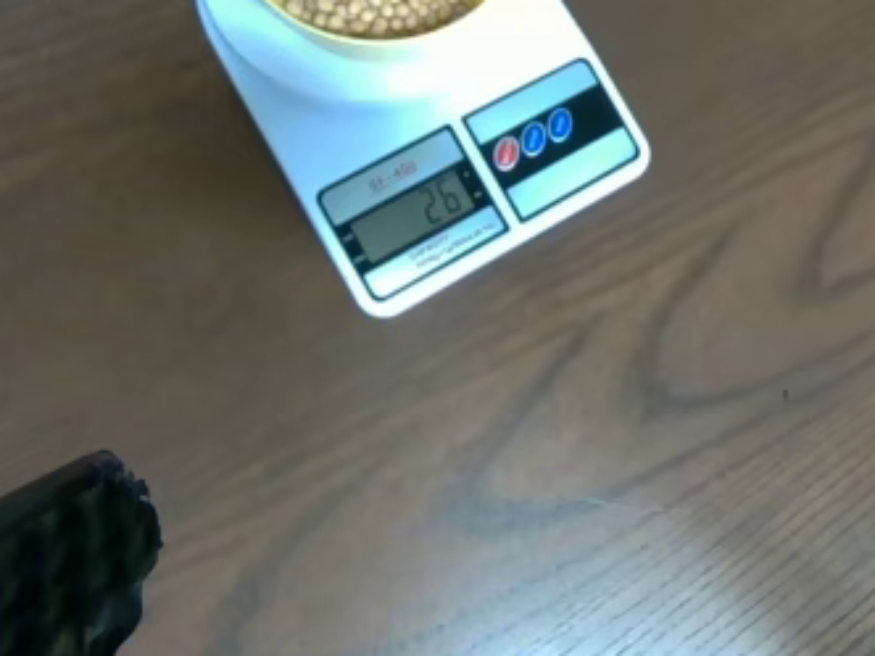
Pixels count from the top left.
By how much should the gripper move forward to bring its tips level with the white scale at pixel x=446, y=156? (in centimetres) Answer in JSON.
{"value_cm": 28.4}

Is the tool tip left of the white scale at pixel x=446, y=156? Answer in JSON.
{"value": false}

